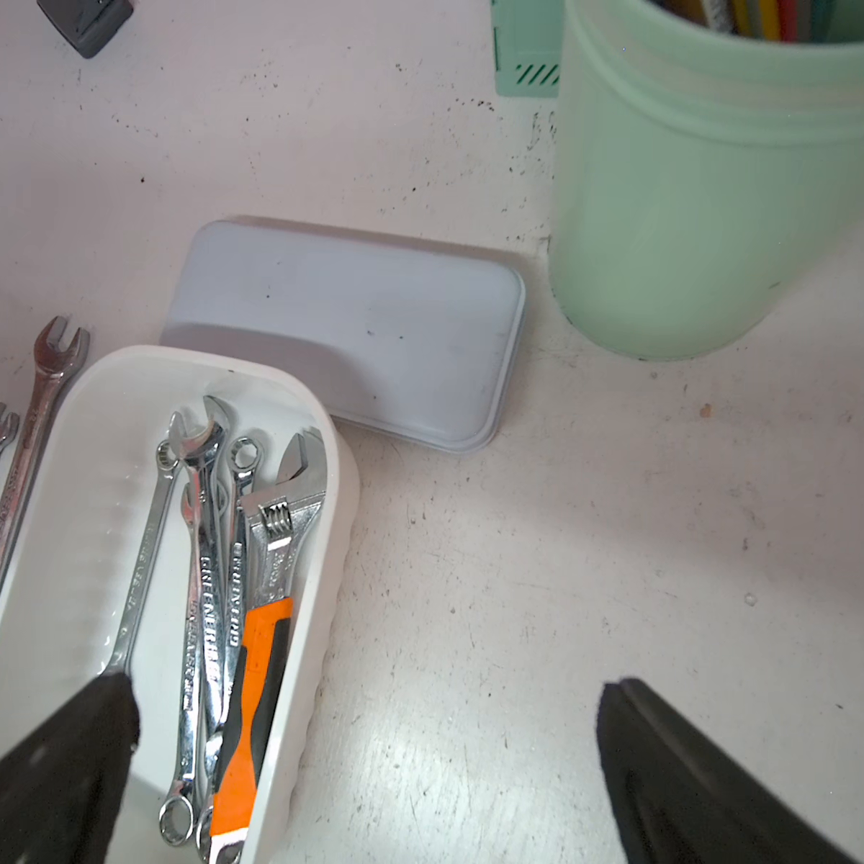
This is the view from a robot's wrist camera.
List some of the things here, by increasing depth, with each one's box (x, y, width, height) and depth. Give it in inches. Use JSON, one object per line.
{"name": "silver wrench", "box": [159, 487, 48, 359], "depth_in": 10.3}
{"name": "silver wrench", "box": [161, 397, 69, 448], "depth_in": 10.5}
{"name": "silver wrench", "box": [219, 436, 43, 277], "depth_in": 11.6}
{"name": "silver wrench", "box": [102, 439, 78, 236], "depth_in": 12.2}

